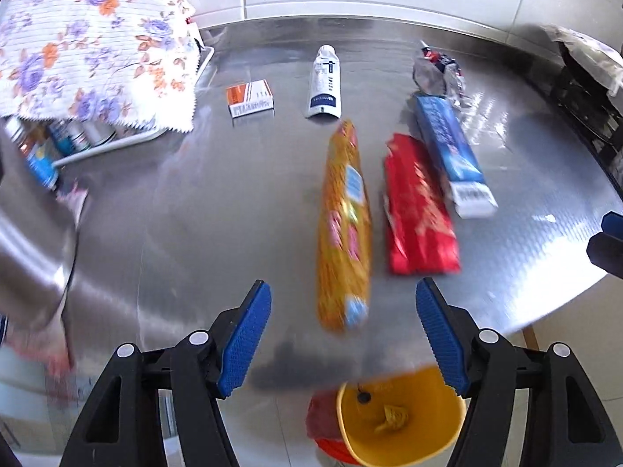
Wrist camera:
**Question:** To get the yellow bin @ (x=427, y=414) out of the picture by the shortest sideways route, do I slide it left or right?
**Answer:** right

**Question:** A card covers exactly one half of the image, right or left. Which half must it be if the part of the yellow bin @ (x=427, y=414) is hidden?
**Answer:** right

